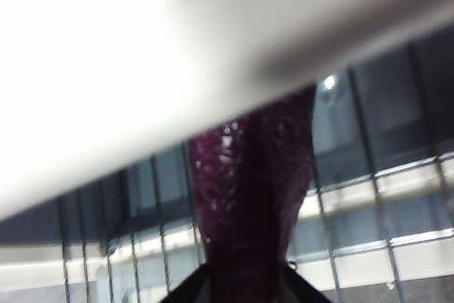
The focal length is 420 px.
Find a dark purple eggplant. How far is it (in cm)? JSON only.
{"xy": [252, 162], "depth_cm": 10.5}
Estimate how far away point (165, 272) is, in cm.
27.6
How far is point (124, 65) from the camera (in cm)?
7.4
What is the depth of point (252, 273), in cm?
12.0
